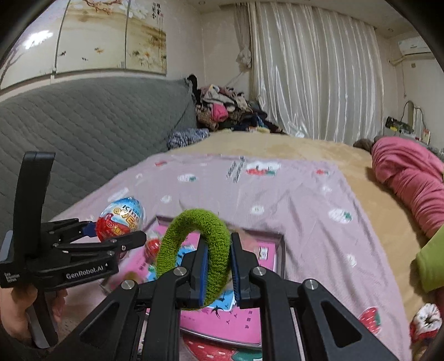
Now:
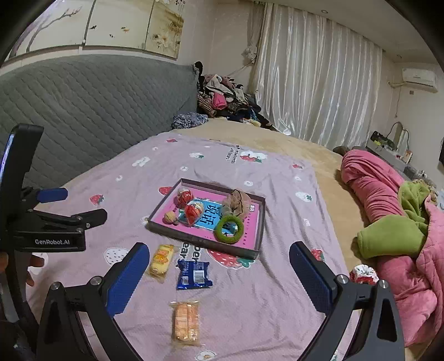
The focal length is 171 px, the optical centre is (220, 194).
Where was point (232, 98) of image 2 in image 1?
[233, 108]
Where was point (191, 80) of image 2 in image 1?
[185, 94]
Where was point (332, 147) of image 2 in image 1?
[350, 143]
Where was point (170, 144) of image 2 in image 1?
[158, 168]
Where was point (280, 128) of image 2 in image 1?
[292, 132]
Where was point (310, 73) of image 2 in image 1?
[310, 67]
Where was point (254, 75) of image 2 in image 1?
[253, 80]
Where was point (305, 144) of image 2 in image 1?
[323, 143]
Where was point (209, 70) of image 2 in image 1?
[206, 82]
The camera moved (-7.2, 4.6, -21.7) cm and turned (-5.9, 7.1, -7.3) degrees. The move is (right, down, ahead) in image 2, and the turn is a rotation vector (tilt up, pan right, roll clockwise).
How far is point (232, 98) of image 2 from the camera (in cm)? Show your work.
Match in image 1: (233, 108)
Lens distortion: too large to triangulate
Depth by eye ≈ 179.5 cm
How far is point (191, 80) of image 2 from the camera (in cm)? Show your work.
Match in image 1: (185, 94)
Lens distortion: too large to triangulate
Depth by eye ≈ 146.7 cm
